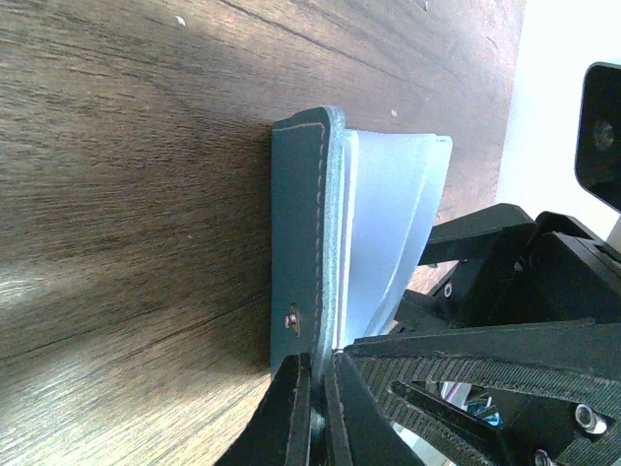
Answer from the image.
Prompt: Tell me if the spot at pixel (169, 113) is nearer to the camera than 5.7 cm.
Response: no

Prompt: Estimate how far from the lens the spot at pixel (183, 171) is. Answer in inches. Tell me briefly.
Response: The depth of the spot at pixel (183, 171) is 4.3 in.

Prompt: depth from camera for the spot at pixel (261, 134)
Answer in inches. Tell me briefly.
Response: In this image, the depth of the spot at pixel (261, 134) is roughly 5.3 in.

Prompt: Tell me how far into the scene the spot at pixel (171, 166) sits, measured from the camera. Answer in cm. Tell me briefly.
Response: The spot at pixel (171, 166) lies at roughly 10.7 cm from the camera.

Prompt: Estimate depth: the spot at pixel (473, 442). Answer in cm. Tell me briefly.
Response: From the viewpoint of this photo, the spot at pixel (473, 442) is 11.2 cm away.

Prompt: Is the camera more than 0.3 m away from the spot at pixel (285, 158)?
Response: no

